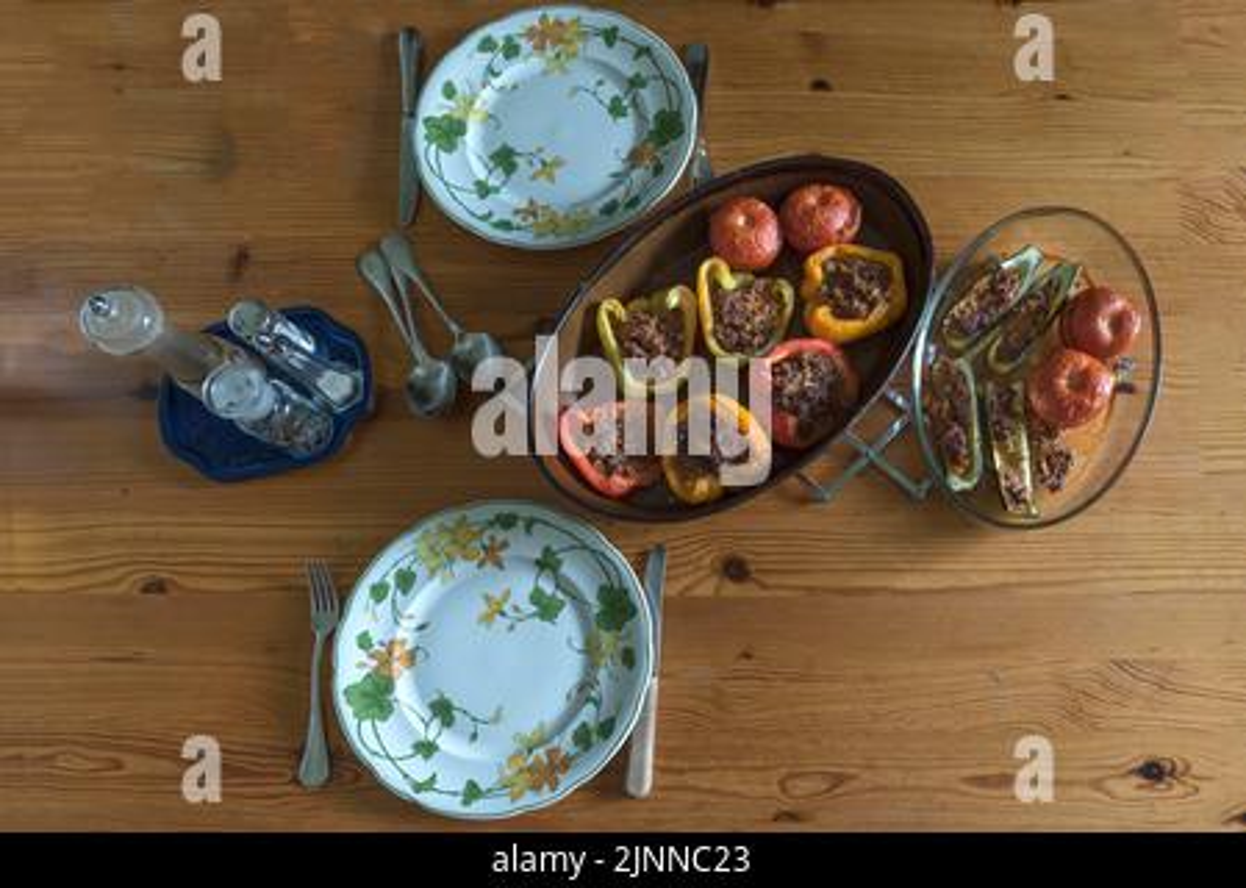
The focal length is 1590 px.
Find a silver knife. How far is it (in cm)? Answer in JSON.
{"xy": [650, 697], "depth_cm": 129.5}
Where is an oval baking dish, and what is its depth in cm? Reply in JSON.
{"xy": [681, 262], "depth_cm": 131.7}
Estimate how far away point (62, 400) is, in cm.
136.9
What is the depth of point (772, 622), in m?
1.317
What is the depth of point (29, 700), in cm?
132.4
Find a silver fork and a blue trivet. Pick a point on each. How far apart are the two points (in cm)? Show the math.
Silver fork: at (323, 628), depth ≈ 131.1 cm
Blue trivet: at (242, 448), depth ≈ 134.3 cm
Gap across the image ≈ 16.6 cm
Depth gap = 134.3 − 131.1 = 3.2 cm
Straight-line distance = √(gap across the image² + depth gap²) = √(16.6² + 3.2²) = 16.9 cm
